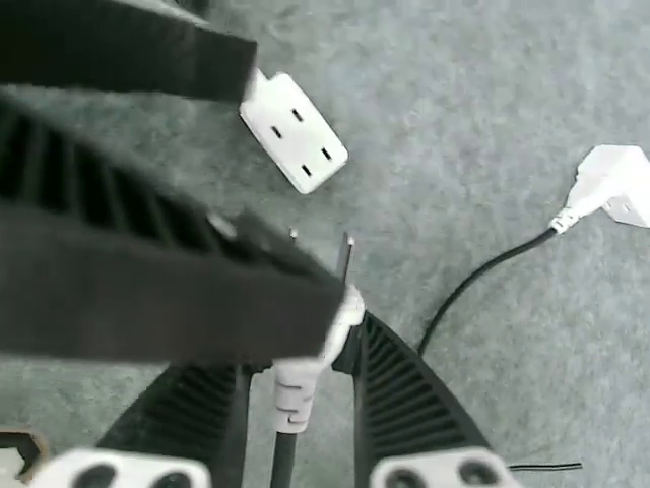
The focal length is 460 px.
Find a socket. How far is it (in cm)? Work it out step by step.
Location: (295, 132)
Opposite edges: (262, 147), (314, 106)
Span in the image = sqrt((314 - 262)^2 + (147 - 106)^2) = 66 px
Actual span ≈ 3.0 cm
Depth = focal length * actual span / span in the image = 460 * 3.0 / 66 = 20.9 cm
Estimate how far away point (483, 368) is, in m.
0.290
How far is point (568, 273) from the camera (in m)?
0.289
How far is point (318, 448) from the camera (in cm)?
27.4
